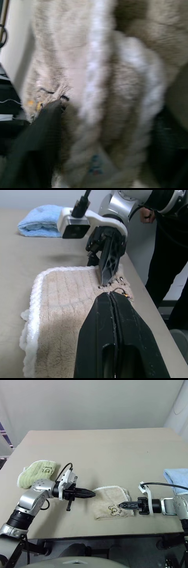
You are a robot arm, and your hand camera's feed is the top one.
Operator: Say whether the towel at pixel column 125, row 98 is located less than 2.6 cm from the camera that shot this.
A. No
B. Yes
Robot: A. No
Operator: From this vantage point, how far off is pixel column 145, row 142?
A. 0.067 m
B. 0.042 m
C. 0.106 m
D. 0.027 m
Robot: A. 0.067 m
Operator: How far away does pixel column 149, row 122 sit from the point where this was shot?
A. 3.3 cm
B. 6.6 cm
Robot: B. 6.6 cm
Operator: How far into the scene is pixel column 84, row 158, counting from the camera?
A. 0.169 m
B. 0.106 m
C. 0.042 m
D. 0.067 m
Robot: D. 0.067 m
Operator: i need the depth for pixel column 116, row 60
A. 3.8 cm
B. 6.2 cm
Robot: B. 6.2 cm
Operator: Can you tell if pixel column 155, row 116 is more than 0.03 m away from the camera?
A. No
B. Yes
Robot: B. Yes
